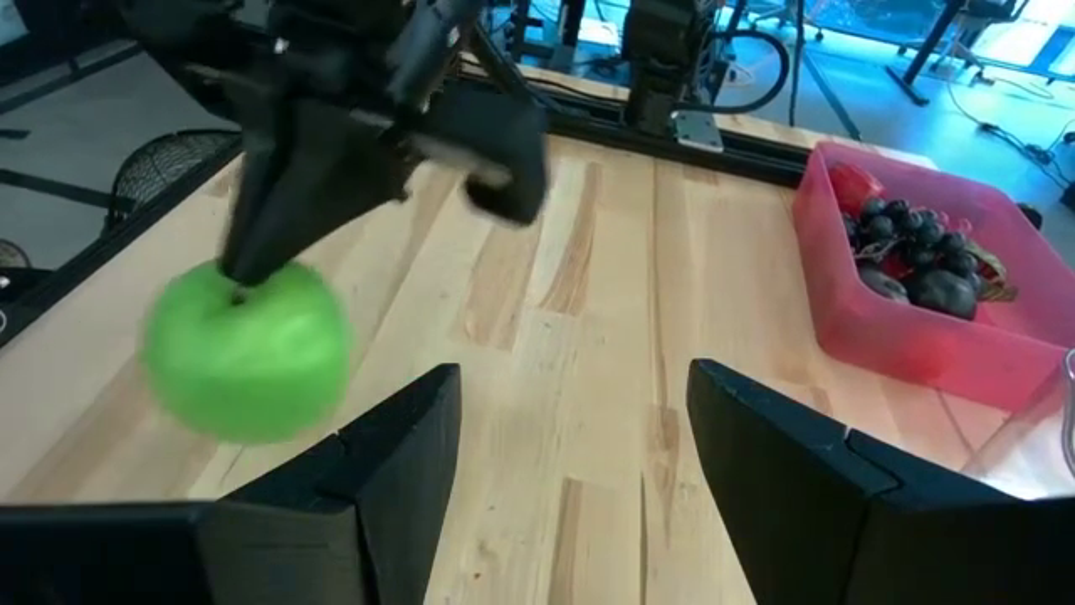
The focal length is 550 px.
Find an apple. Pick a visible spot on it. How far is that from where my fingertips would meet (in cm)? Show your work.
Where the fingertips would meet: pixel (588, 392), depth: about 10.9 cm
Apple: pixel (249, 355), depth: about 20.3 cm
Forward = object depth - fingertip depth = 20.3 - 10.9 = 9.4 cm
Right of the fingertips: about -11.7 cm
Down from the fingertips: about 0.2 cm
Total distance = sqrt(forward^2 + right^2 + down^2) = sqrt(9.4^2 + (-11.7)^2 + 0.2^2) = 15.0 cm
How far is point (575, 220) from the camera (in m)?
0.488
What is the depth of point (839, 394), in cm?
38.1
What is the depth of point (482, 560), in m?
0.260
